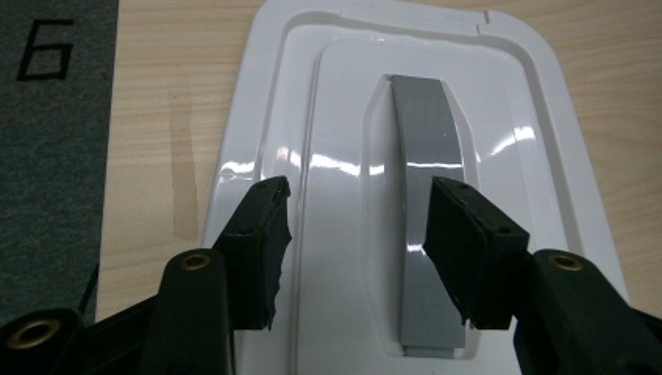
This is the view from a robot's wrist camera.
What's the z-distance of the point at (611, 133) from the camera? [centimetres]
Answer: 18.5
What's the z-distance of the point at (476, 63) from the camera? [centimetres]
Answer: 19.3
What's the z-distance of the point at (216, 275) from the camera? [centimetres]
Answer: 6.5
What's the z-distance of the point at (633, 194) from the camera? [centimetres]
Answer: 17.0
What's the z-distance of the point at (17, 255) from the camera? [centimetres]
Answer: 68.3
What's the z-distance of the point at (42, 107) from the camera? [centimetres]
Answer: 81.5
